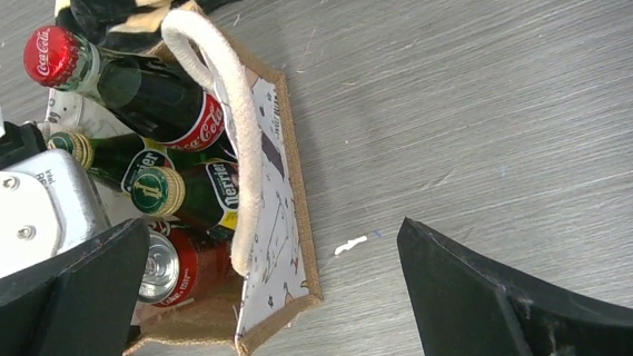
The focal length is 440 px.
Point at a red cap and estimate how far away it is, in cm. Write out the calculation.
Pixel: (52, 45)
Edges: (37, 82), (63, 29)
Size in the image = √((63 − 37)² + (82 − 29)²) = 59 px
Actual size ≈ 2.6 cm
Distance from the camera = focal length × actual size ÷ size in the image = 440 × 2.6 ÷ 59 = 19.4 cm
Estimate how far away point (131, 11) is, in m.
0.44
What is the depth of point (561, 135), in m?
0.34
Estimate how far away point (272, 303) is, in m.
0.29
